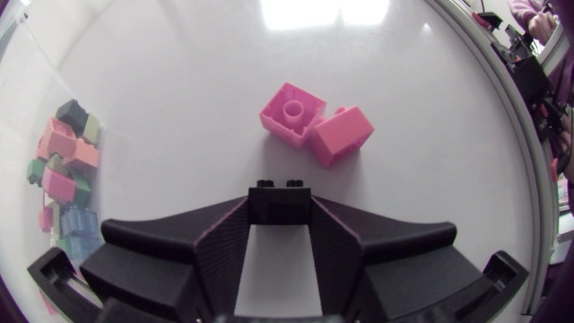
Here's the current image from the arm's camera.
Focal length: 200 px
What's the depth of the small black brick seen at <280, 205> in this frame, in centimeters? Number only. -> 10.0
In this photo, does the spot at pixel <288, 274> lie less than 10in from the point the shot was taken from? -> Yes.
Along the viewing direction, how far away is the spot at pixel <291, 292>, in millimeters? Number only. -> 106
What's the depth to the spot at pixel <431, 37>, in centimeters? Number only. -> 18.3
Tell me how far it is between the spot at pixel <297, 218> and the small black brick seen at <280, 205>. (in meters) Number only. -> 0.011
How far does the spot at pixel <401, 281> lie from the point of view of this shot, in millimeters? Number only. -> 31
